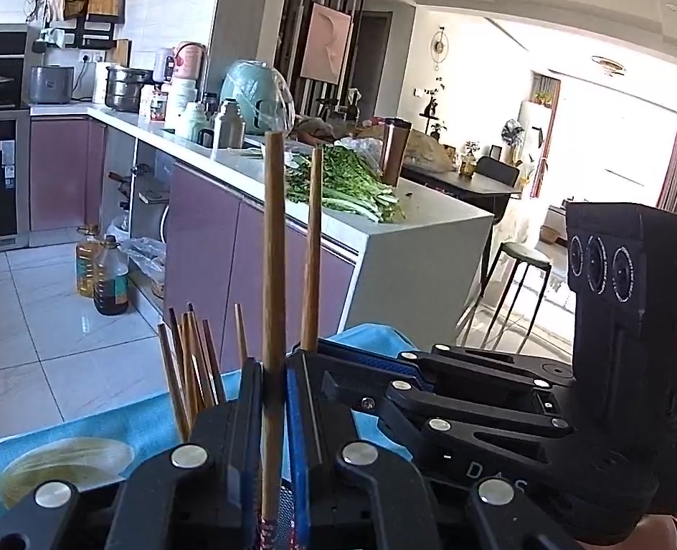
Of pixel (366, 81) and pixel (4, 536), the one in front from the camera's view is pixel (4, 536).
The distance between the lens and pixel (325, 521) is 0.07 metres.
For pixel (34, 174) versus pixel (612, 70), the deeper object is pixel (612, 70).
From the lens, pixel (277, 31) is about 3.23 metres away.
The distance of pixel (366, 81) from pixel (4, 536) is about 4.74 metres.
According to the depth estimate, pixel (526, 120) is 5.99 metres from the camera.
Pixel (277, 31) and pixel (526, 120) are 4.36 metres apart.
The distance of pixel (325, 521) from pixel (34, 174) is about 2.44 metres.
